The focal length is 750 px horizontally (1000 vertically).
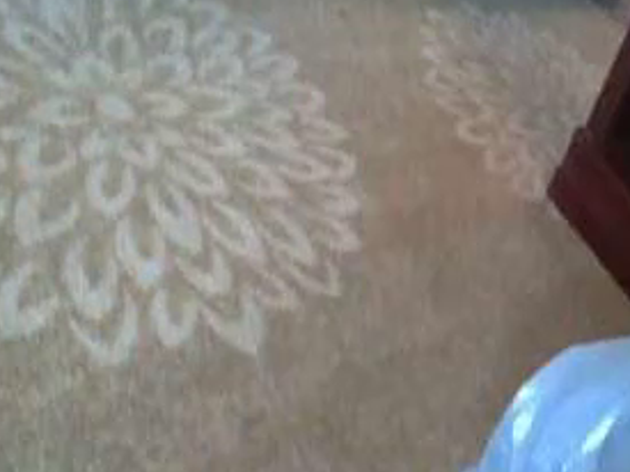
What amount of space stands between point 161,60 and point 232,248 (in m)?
0.200

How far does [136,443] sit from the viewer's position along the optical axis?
0.507m

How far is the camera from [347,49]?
92.3 centimetres

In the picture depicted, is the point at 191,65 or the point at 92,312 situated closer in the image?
the point at 92,312

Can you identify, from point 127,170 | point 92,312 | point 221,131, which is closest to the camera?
point 92,312

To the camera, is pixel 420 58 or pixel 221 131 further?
pixel 420 58

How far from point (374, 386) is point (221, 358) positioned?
119mm

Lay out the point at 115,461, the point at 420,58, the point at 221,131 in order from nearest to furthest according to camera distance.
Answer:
the point at 115,461 < the point at 221,131 < the point at 420,58

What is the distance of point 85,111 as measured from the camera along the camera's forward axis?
70.0cm

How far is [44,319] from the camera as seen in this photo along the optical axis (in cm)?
55.0

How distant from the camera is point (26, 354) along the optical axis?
52.8 cm

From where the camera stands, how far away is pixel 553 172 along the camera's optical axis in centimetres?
91.9

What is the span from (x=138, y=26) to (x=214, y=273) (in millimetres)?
266

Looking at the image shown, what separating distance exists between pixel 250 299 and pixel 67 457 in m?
0.174

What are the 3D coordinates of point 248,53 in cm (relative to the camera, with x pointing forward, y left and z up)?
(84.4, 6.3, 14.3)

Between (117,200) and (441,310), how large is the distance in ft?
0.908

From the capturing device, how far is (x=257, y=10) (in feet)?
2.966

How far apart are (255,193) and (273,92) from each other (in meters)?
0.140

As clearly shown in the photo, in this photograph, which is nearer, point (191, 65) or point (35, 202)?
point (35, 202)

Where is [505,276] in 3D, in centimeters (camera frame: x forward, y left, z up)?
(75.0, -19.5, -2.9)

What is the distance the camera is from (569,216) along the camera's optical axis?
33.76 inches

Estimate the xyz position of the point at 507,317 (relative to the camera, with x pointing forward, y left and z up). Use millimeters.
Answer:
(706, -187, -58)

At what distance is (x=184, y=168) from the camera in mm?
694
